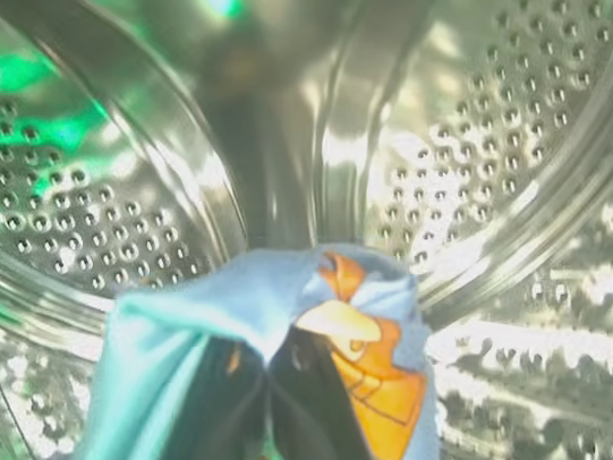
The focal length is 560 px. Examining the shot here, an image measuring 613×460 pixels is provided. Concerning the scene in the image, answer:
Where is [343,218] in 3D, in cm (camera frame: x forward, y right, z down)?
(33.3, 2.3, -0.6)

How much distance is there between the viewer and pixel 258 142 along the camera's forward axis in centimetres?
30.7

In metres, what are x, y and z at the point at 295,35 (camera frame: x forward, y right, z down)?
(0.284, -0.006, -0.099)

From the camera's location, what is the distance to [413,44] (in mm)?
309

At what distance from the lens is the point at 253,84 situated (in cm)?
29.1

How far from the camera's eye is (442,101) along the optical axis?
321 millimetres

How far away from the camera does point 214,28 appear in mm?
274

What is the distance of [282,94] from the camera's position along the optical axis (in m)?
0.296

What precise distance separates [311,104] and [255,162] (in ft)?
0.145

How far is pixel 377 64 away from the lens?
0.308m

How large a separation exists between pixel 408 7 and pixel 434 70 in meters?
0.038

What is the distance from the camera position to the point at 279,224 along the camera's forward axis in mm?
325

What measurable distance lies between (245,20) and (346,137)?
8.5 centimetres

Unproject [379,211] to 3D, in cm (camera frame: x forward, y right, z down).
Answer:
(33.6, 4.4, -1.0)

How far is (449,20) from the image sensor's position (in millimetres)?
303
